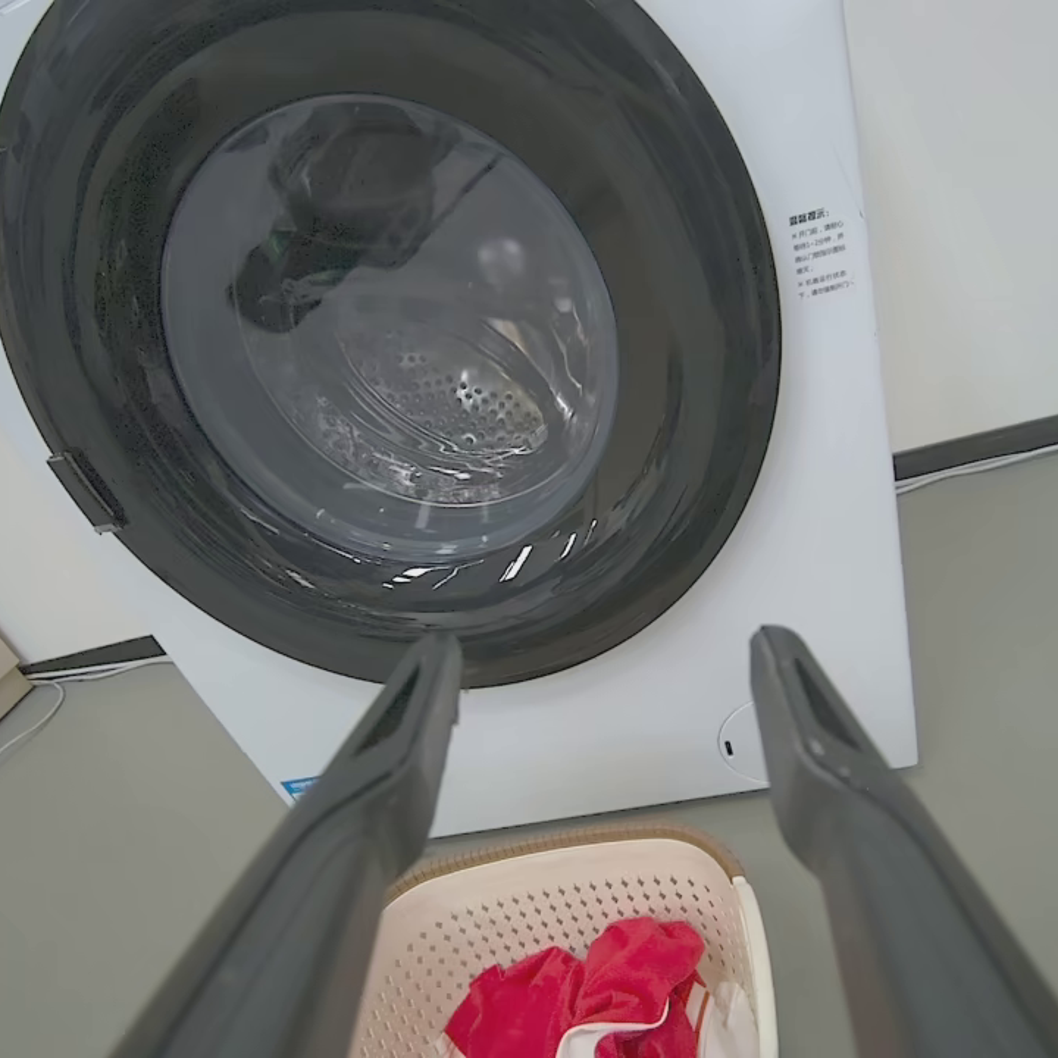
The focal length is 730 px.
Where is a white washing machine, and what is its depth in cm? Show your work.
Position in the image: (415, 343)
Endpoints: (8, 430), (877, 347)
Size in the image = √((877 - 8)² + (430 - 347)²) = 873 px
Actual size ≈ 58.7 cm
Distance from the camera = focal length × actual size / size in the image = 730 × 58.7 / 873 = 49.1 cm
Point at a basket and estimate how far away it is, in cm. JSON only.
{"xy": [519, 898], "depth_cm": 55.1}
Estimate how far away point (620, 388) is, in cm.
46.3
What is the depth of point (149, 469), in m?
0.505
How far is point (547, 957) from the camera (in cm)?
56.1
